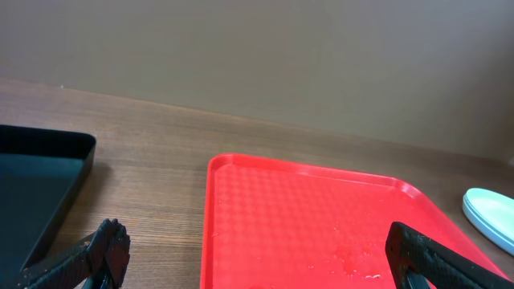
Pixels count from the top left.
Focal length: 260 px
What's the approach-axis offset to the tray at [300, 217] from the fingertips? Roughly 20.6 centimetres.
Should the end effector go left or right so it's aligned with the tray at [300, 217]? Right, I think.
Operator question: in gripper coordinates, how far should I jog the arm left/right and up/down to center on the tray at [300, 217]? It's 5.9 centimetres to the right and 17.3 centimetres down in the gripper's frame.
